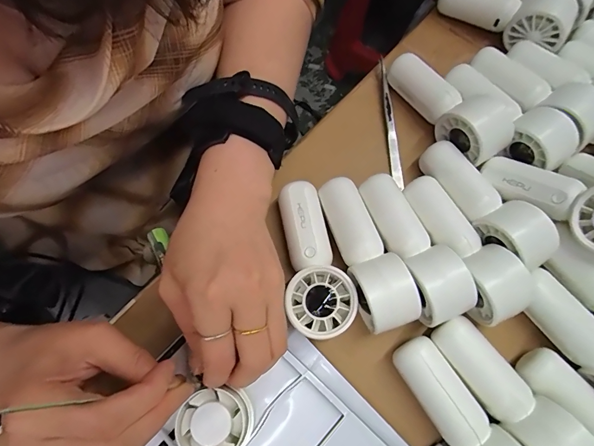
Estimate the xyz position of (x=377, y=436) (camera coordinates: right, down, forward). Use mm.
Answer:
(52, 139, 229)

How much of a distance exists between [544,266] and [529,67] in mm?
165

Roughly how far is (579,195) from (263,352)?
8.84 inches

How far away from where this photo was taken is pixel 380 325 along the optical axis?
0.729 feet

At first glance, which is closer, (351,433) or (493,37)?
(351,433)

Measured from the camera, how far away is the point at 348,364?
0.251 metres

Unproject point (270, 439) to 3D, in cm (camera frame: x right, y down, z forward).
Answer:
(-1.7, 14.3, 23.4)

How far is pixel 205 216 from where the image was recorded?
0.723 feet

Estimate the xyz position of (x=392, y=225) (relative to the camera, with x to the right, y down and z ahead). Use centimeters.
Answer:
(6.7, 0.2, 25.1)

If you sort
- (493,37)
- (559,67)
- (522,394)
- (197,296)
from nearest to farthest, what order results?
(197,296)
(522,394)
(559,67)
(493,37)

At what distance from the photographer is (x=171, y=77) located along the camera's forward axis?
0.734 ft

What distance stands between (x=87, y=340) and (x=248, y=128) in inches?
6.30

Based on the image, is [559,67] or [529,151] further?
[559,67]

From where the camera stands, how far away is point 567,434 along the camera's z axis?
0.196 metres

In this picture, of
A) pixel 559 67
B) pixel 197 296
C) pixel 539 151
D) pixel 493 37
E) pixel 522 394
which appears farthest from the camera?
pixel 493 37

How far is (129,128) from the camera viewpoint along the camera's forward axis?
241 millimetres

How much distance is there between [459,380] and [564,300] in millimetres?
91

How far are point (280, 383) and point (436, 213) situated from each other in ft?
0.534

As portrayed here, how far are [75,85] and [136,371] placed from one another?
0.502 ft

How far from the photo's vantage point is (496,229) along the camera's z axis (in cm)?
24.0

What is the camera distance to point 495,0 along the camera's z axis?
1.040 ft

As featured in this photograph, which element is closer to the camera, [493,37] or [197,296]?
[197,296]

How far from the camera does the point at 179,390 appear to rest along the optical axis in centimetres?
20.5
